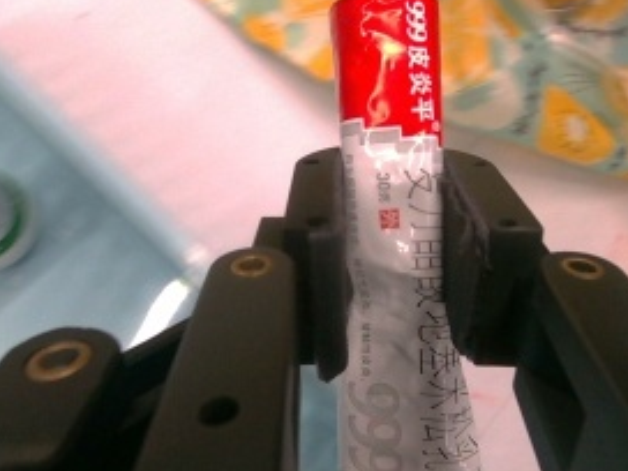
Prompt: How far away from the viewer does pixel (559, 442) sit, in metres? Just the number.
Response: 0.070

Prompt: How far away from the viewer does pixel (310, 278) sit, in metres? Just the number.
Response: 0.082

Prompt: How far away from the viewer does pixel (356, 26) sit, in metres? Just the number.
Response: 0.097

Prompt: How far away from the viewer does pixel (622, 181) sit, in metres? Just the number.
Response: 0.251

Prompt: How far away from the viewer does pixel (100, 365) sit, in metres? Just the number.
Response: 0.064

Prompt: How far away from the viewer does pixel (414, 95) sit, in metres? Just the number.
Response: 0.095

